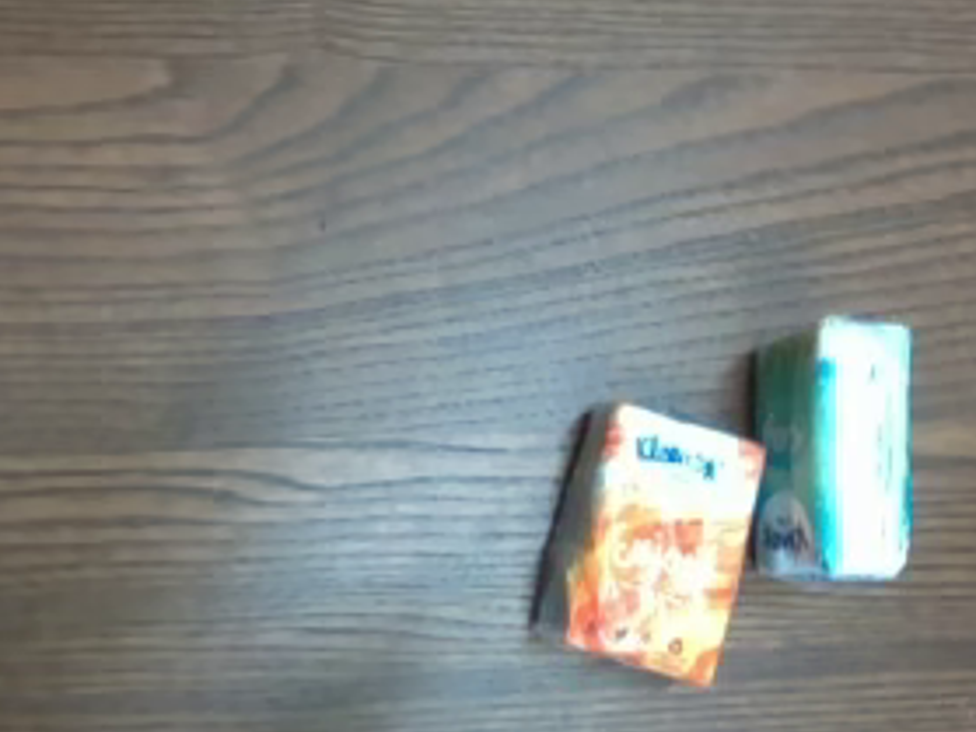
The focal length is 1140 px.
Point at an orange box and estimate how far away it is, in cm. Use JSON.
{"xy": [659, 506], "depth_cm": 33.6}
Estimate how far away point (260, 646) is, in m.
0.344
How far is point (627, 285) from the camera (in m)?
0.368
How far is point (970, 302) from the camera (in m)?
0.386
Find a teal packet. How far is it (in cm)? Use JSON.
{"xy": [837, 373], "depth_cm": 32.4}
